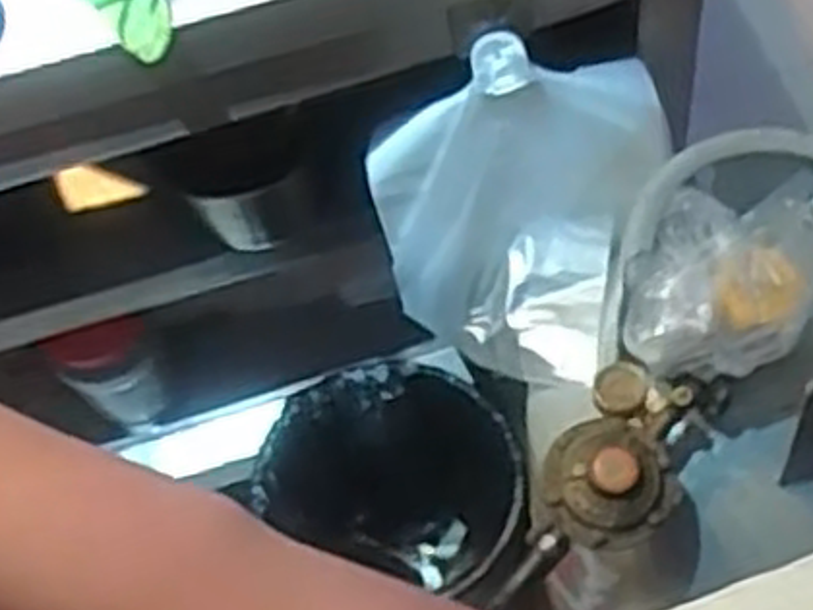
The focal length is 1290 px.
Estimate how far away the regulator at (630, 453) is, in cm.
81.5
